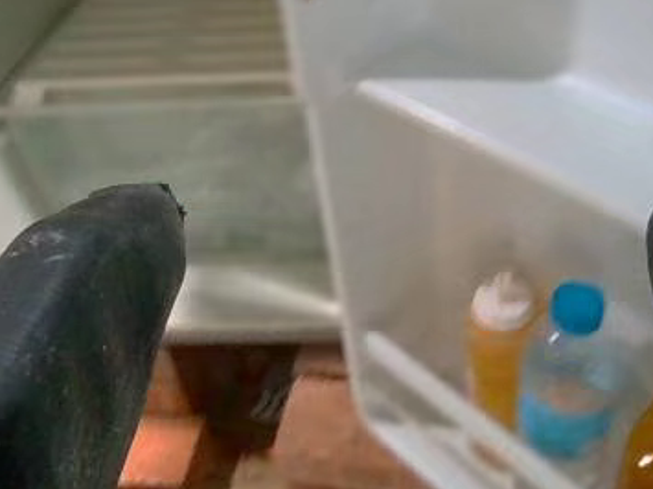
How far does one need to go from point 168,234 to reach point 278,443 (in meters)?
0.658

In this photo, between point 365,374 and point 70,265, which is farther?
point 365,374

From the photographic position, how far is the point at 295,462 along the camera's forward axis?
729mm

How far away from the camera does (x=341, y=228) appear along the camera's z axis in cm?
47.8

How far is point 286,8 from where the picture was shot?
380mm

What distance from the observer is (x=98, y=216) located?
84 mm

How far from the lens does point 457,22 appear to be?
0.388 m

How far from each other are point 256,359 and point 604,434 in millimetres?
623

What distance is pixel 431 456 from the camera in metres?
0.565

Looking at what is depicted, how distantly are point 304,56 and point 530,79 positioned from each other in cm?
12.0

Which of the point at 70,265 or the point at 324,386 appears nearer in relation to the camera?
the point at 70,265

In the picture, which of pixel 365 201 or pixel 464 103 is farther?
pixel 365 201

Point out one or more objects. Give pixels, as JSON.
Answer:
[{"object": "blue-capped water bottle", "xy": [569, 377]}]

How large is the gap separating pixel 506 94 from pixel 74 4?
62.9cm

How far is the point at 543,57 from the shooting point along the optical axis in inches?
14.45

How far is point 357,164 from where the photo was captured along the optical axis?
445mm

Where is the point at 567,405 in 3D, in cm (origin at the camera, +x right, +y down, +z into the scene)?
(13.9, 9.3, 43.5)

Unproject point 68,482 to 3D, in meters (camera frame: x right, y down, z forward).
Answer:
(-0.023, 0.022, 0.072)
